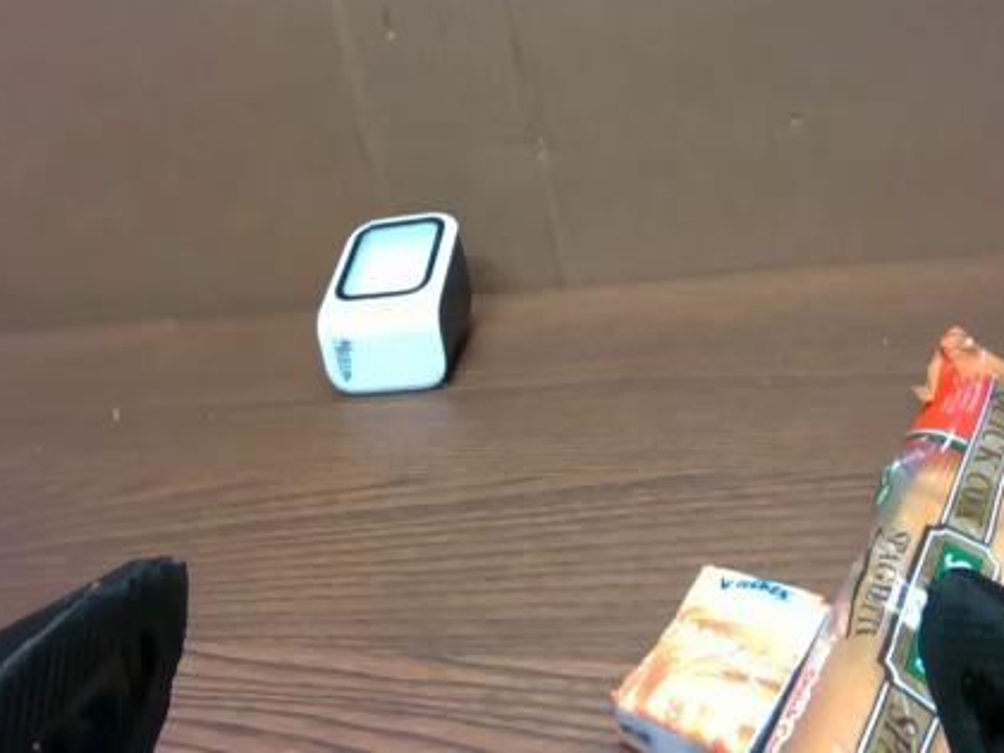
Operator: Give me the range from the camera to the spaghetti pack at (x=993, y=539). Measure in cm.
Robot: about 27.7 centimetres
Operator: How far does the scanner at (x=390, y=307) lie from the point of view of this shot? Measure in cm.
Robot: about 52.4 centimetres
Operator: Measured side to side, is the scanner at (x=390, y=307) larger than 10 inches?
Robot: no
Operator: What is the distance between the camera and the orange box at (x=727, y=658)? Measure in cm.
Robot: about 26.5 centimetres
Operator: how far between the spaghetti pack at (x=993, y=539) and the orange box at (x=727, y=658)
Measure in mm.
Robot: about 106 millimetres
